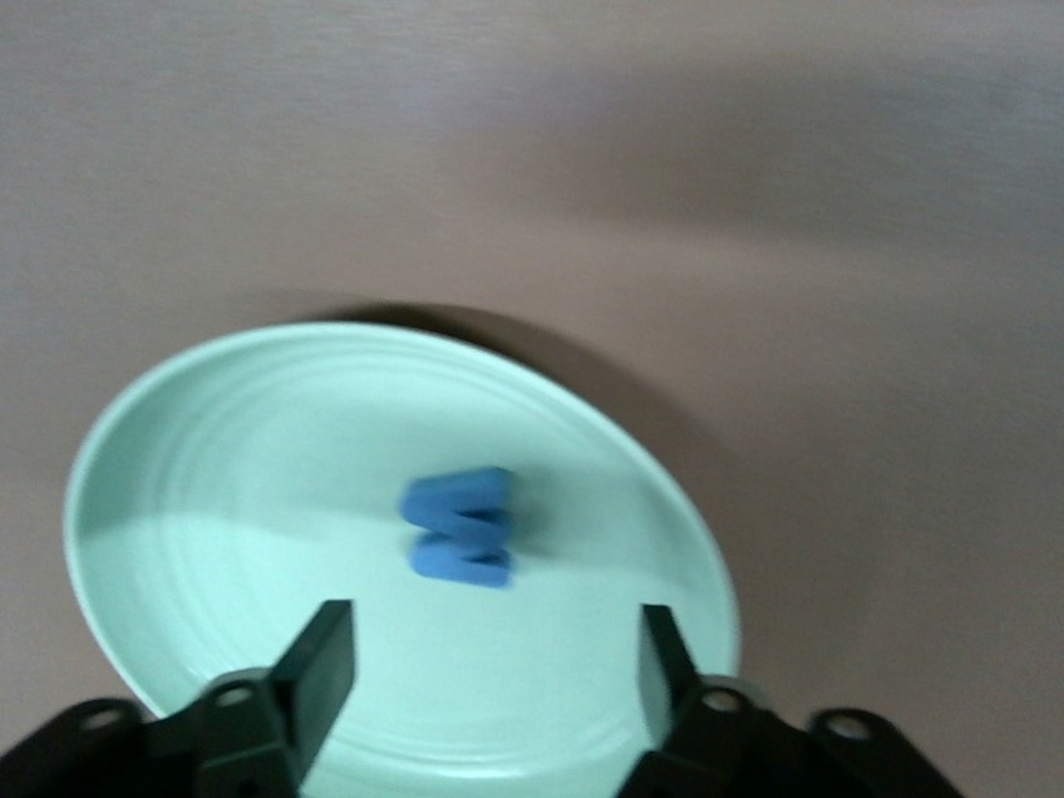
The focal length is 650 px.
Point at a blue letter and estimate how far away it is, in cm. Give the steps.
Pixel: (461, 527)
Opposite edges: (421, 527), (511, 527)
Size in the image = 511 - 421 = 90 px
Actual size ≈ 2.6 cm
Distance from the camera = focal length * actual size / size in the image = 650 * 2.6 / 90 = 18.8 cm
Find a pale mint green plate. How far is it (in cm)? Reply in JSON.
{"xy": [200, 482], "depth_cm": 19.2}
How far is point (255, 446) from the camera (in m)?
0.186
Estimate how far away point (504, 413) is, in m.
0.170
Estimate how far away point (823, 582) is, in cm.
19.4
